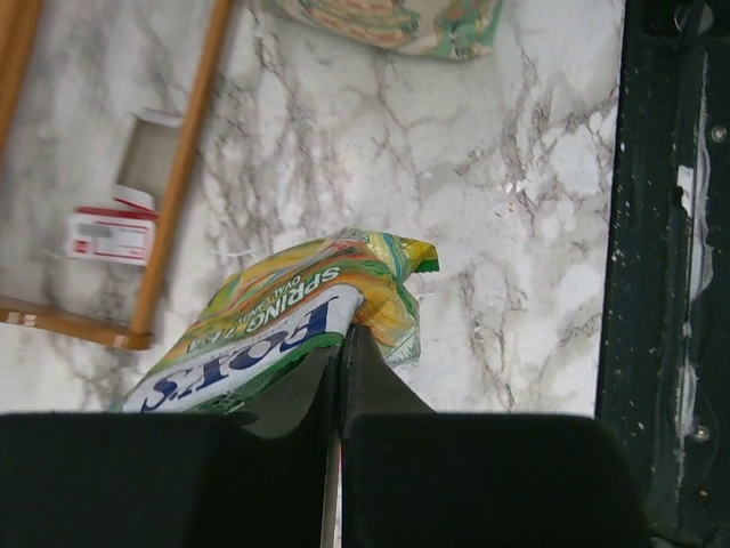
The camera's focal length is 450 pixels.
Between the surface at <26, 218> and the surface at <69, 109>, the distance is 10 cm.
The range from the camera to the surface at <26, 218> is 39 cm.
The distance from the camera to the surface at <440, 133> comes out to 37 cm.
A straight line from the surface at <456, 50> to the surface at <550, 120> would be 10 cm long.
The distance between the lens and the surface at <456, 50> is 36 cm.
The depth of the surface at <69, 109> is 39 cm.
